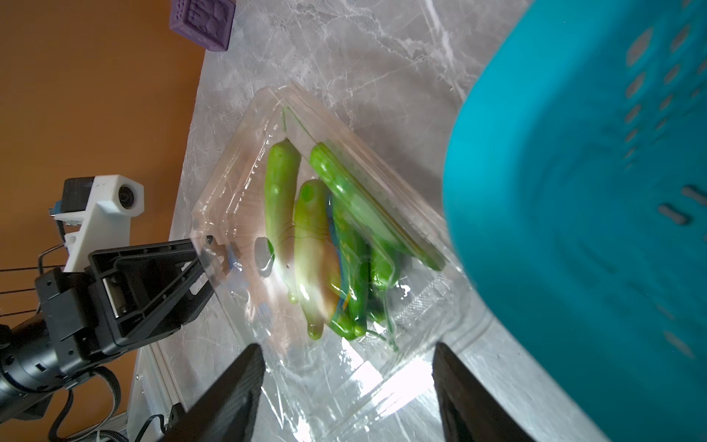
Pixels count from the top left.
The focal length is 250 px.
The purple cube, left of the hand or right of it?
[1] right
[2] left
2
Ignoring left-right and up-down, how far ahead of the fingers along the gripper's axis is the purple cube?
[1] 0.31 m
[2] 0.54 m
1
